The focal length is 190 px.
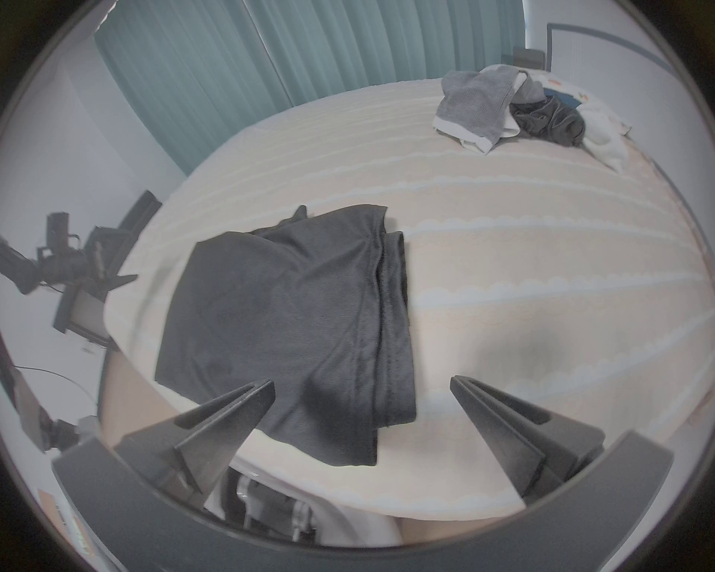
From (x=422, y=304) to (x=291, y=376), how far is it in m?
0.114

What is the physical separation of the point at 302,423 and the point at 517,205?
28.8 centimetres

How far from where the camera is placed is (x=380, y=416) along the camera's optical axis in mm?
109

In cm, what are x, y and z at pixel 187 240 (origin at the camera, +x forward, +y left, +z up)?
(33.1, 37.2, 10.0)

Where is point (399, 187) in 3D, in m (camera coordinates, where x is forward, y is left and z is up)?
(0.219, -0.052, 0.122)

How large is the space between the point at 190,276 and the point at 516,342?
1.268ft

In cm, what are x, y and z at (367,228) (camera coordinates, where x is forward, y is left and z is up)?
(17.6, -0.9, 5.4)

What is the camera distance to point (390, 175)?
0.779 feet

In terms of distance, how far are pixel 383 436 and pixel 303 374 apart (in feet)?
0.232

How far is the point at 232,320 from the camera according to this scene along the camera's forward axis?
0.169 m

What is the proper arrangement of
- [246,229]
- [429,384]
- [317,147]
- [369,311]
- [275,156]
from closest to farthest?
[429,384] < [369,311] < [246,229] < [317,147] < [275,156]

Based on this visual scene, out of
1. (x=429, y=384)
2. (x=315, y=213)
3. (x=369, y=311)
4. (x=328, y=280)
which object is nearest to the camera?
(x=429, y=384)

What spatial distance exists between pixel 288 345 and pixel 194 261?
0.792 feet

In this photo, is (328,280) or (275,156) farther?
(275,156)

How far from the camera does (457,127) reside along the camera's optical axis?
0.238m

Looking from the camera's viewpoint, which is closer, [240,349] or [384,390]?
[384,390]

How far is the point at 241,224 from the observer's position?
0.279m

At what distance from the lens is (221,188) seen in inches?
16.19

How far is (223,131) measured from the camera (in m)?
1.234

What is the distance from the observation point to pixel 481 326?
4.92 inches

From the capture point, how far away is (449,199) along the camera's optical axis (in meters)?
0.192

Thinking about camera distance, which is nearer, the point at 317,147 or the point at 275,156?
the point at 317,147

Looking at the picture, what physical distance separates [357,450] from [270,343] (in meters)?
0.105
